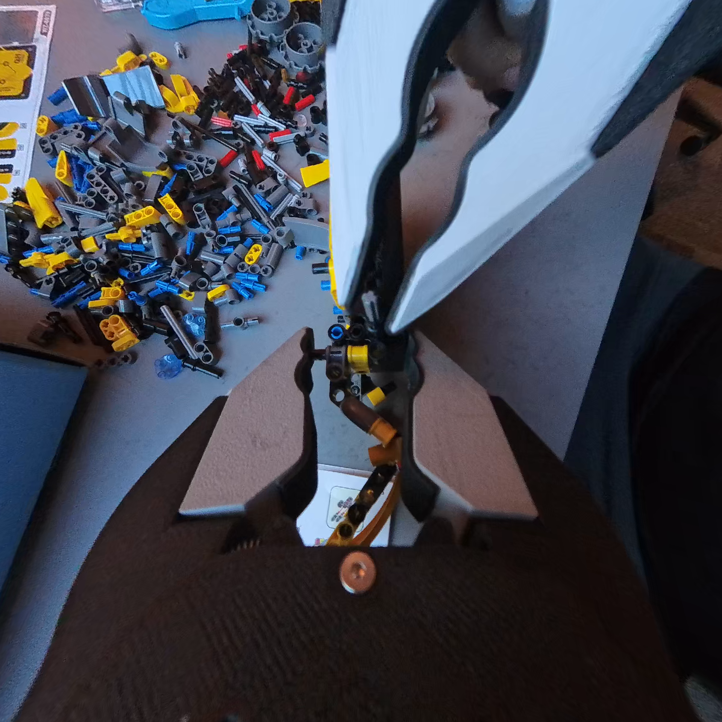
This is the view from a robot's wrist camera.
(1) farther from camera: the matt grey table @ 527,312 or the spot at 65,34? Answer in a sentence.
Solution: The farther one is the spot at 65,34.
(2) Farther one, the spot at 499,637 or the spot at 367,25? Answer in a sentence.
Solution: I think the spot at 367,25.
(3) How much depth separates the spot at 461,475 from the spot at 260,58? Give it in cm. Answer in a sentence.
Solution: I'd say 16.4 cm.
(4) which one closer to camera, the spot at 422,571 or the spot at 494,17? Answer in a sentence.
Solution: The spot at 422,571 is nearer the lens.
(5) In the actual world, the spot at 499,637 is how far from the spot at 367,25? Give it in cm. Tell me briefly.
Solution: Straight line: 11.9 cm.
